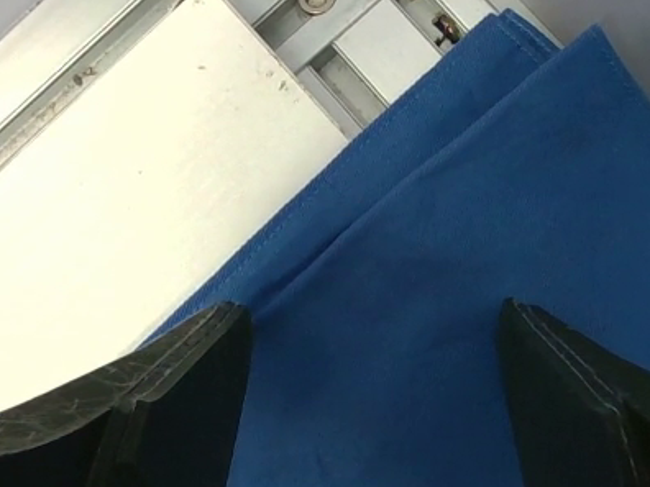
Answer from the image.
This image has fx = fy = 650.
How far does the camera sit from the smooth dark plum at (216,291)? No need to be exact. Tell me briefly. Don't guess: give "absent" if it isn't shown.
absent
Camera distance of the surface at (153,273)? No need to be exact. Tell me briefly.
The camera is 17 cm from the surface at (153,273).
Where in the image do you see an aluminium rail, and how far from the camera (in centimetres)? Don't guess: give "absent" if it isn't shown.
(365,7), 18 cm
